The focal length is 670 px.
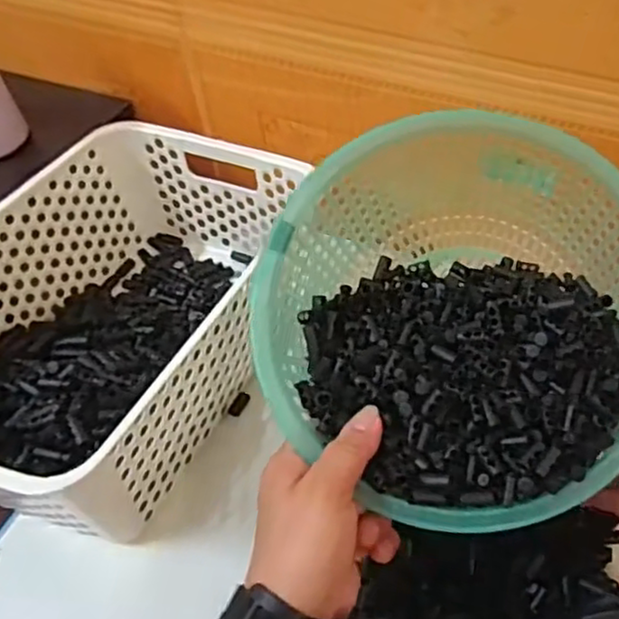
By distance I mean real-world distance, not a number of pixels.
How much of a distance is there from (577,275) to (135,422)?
0.29 metres

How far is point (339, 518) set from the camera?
1.078ft

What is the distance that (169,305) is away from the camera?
1.971 feet

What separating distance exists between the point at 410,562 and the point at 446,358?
0.442 ft

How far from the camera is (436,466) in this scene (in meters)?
0.36

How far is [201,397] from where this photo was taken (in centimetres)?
48.3

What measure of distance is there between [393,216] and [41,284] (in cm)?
29.7

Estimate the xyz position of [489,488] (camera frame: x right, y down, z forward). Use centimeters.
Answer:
(9.7, 9.6, 34.5)

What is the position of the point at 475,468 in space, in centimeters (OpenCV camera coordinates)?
(9.2, 8.7, 35.3)

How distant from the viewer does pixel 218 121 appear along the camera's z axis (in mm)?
629

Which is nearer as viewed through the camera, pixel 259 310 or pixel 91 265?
pixel 259 310

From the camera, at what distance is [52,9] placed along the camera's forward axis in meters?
0.63

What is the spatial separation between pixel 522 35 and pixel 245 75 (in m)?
0.25

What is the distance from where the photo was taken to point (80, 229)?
61.8 centimetres

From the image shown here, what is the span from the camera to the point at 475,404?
36.1 centimetres

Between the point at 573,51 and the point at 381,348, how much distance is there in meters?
0.24

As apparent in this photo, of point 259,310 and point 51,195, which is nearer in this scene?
point 259,310

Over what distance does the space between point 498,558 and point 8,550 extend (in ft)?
1.04

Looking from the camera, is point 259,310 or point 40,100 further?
point 40,100

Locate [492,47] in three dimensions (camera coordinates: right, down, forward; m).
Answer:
(0.131, -0.185, 0.463)

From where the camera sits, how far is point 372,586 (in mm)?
412
